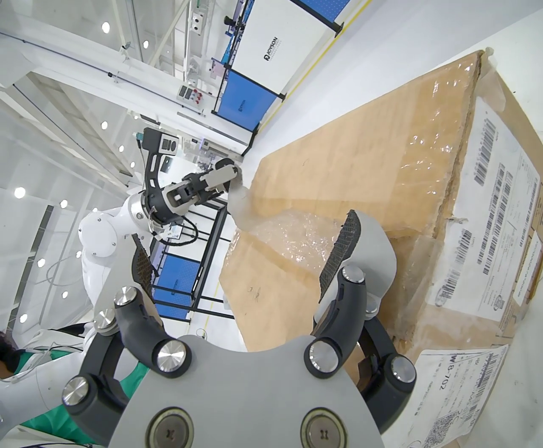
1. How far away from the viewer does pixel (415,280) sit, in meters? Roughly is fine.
0.09 m
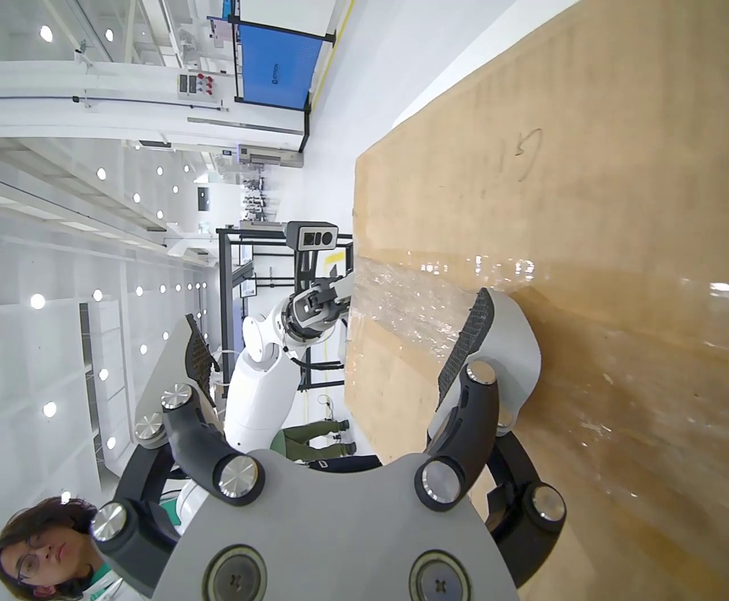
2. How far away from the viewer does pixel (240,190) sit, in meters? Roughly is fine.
4.93 m
